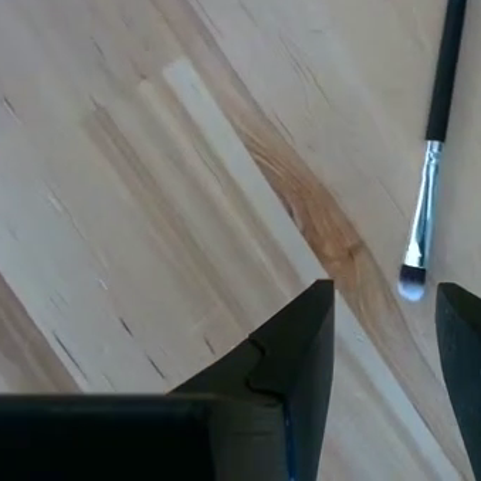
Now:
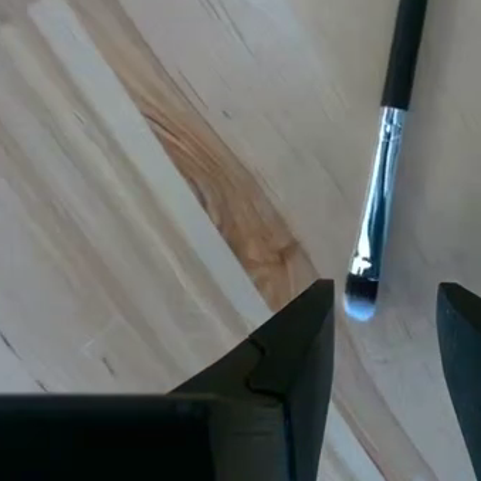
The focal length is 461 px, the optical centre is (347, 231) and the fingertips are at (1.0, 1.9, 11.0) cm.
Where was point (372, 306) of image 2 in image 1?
[421, 289]
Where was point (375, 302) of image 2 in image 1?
[423, 286]
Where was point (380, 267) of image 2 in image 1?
[427, 259]
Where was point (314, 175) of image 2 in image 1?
[376, 191]
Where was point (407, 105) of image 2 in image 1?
[444, 139]
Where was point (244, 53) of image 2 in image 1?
[324, 103]
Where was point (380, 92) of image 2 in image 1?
[424, 131]
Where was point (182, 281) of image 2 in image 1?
[272, 274]
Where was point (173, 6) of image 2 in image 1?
[272, 69]
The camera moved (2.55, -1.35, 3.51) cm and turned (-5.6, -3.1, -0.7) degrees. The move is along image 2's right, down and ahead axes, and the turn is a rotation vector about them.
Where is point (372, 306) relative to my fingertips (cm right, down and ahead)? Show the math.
Match in image 1: (421, 289)
Lens distortion: small
With the camera's turn undone = (421, 289) rotated by (5.6, 3.1, 0.7) degrees = (446, 245)
Disparity in x = 446 − 372 = 74 px
Pixels from centre = 446 − 347 = 99 px
Depth = (focal length × move right − pixels from centre × move ahead) / disparity = (461 × 2.55 − 99 × 3.51) / 74 = (1175.55 − 347.49) / 74 = 828.06 / 74 = 11.2 cm
Right of the camera = (x − centre x) × depth / focal length = (372 − 347) × 11.2 / 461 = 0.6 cm
Down from the camera = (y − centre y) × depth / focal length = (306 − 231) × 11.2 / 461 = 1.8 cm
Offset = (right, down, depth) − fingertips = (0.6, 1.8, 11.2) − (1.0, 1.9, 11.0) = (-0.4, -0.1, 0.2) cm
Would closing now pinch that exact spot? yes
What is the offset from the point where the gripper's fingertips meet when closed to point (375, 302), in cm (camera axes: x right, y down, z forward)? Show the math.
Match in image 1: (423, 286)
Lens distortion: small
With the camera's turn undone = (423, 286) rotated by (5.6, 3.1, 0.7) degrees = (448, 242)
Disparity in x = 448 − 375 = 73 px
Pixels from centre = 448 − 347 = 101 px
Depth = (focal length × move right − pixels from centre × move ahead) / disparity = (461 × 2.55 − 101 × 3.51) / 73 = (1175.55 − 354.51) / 73 = 821.04 / 73 = 11.2 cm
Right of the camera = (x − centre x) × depth / focal length = (375 − 347) × 11.2 / 461 = 0.7 cm
Down from the camera = (y − centre y) × depth / focal length = (302 − 231) × 11.2 / 461 = 1.7 cm
Offset = (right, down, depth) − fingertips = (0.7, 1.7, 11.2) − (1.0, 1.9, 11.0) = (-0.3, -0.2, 0.2) cm
Would closing now pinch that exact spot? yes
